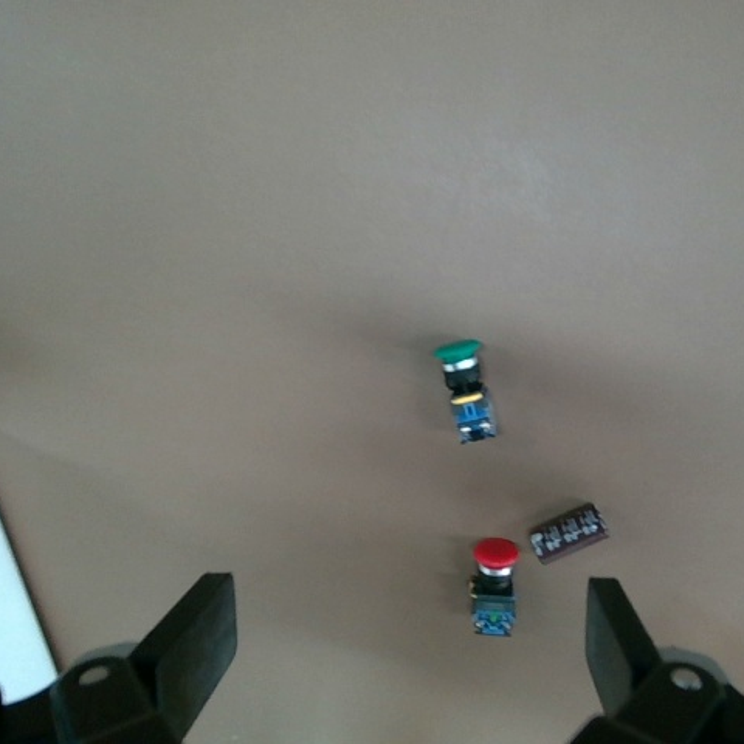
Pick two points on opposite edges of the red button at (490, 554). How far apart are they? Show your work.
Real span ≈ 3.7 cm
Edge pixels: (475, 554), (518, 554)
Apparent span = 518 - 475 = 43 px
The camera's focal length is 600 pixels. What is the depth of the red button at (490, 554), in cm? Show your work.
Depth = focal length * real span / apparent span = 600 * 3.7 / 43 = 51.6 cm
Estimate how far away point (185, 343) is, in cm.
51.8
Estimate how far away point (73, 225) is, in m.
0.51
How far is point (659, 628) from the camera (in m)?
0.53
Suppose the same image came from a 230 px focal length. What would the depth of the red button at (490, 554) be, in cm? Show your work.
Depth = focal length * real span / apparent span = 230 * 3.7 / 43 = 19.8 cm
